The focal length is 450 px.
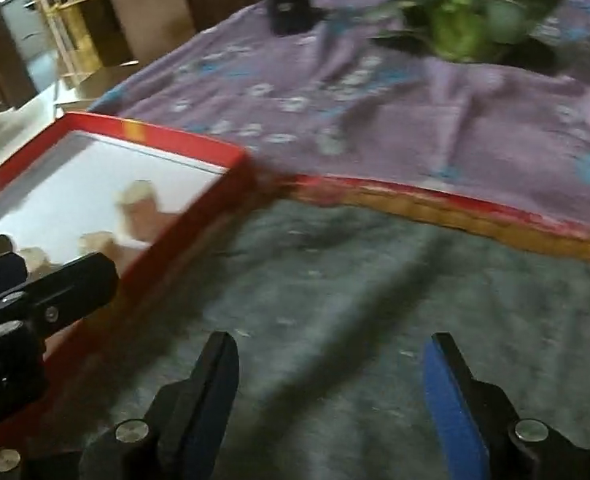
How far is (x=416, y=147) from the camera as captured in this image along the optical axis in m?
0.281

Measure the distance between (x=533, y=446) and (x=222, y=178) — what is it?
0.222 meters

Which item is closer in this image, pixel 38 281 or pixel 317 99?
pixel 38 281

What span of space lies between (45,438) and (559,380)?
0.232 metres

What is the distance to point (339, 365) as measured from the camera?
18.1 cm

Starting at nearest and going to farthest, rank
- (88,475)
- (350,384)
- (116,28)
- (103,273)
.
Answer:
(88,475) < (103,273) < (350,384) < (116,28)

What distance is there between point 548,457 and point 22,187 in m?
0.441

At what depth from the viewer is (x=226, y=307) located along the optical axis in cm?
21.7

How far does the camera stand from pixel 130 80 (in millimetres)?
472

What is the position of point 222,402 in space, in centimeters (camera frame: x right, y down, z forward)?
(-1.7, 3.8, 10.0)

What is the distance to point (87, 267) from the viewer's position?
5.74 inches

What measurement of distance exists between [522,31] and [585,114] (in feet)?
0.251

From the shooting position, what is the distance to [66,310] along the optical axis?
13.1cm

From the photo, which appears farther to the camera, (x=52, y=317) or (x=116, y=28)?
(x=116, y=28)

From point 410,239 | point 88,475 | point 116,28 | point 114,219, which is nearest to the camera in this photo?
point 88,475

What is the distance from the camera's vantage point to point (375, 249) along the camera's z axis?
0.718 ft

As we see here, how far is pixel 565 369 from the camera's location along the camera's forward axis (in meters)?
0.153

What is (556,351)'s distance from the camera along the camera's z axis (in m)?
0.159

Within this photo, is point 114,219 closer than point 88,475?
No

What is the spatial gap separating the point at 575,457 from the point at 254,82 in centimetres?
40.6

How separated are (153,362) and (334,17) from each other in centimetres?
44.9

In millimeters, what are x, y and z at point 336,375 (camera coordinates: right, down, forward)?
(17, 56, 178)

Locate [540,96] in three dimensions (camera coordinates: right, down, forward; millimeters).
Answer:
(184, -108, 291)
